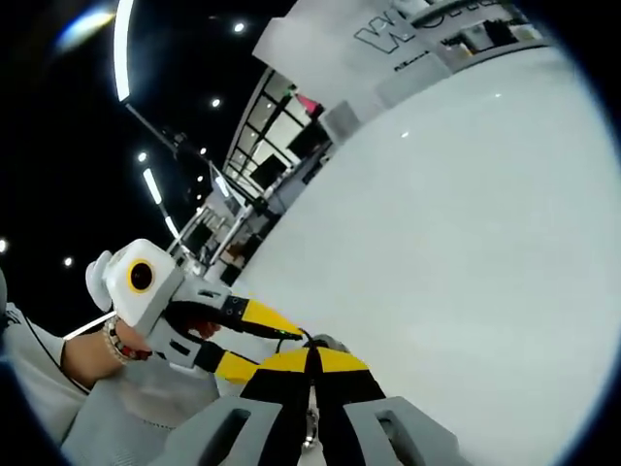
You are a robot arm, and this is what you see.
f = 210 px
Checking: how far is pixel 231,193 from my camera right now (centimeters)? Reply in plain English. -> Relative to the camera, pixel 231,193 sits at a depth of 71.2 centimeters.
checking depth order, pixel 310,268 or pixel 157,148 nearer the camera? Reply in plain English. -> Comparing pixel 310,268 and pixel 157,148, the smaller distance from the camera belongs to pixel 310,268.
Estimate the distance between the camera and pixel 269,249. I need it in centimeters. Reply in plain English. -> The camera depth at pixel 269,249 is 54.6 centimeters.
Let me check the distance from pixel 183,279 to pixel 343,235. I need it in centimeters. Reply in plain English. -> Pixel 183,279 and pixel 343,235 are 20.4 centimeters apart.
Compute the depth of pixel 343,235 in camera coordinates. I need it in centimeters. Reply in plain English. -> Along the camera's viewing axis, pixel 343,235 is 27.7 centimeters out.
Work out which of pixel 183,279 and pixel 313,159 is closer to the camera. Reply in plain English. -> Of pixel 183,279 and pixel 313,159, the shallower in depth is pixel 183,279.
